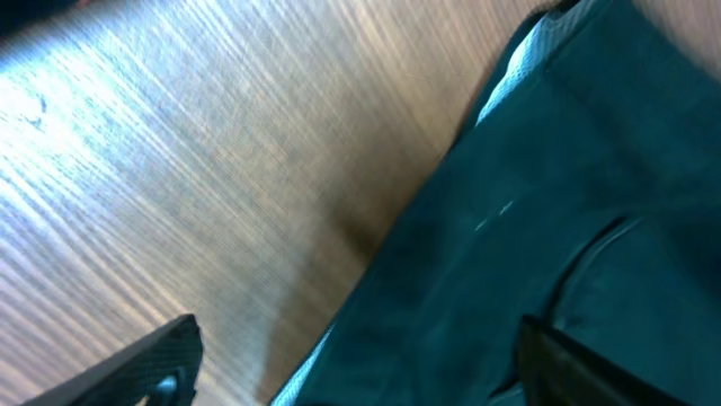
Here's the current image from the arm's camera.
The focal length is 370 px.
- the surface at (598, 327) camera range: 210 millimetres
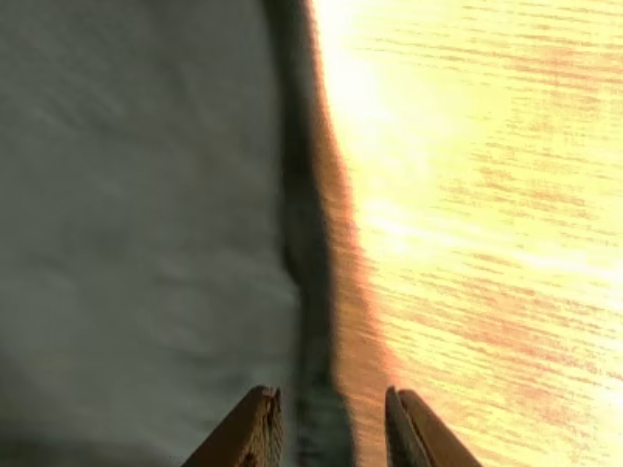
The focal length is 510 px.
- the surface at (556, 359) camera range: 135 millimetres
